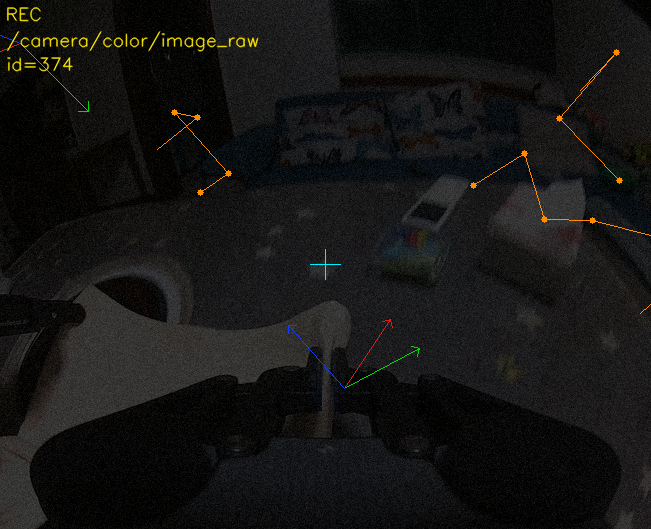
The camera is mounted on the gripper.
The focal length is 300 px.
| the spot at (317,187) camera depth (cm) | 43.0 |
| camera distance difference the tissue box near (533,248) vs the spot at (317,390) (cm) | 11.2 |
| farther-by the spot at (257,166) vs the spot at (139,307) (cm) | 108.7 |
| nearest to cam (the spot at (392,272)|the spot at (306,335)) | spot at (306,335) |
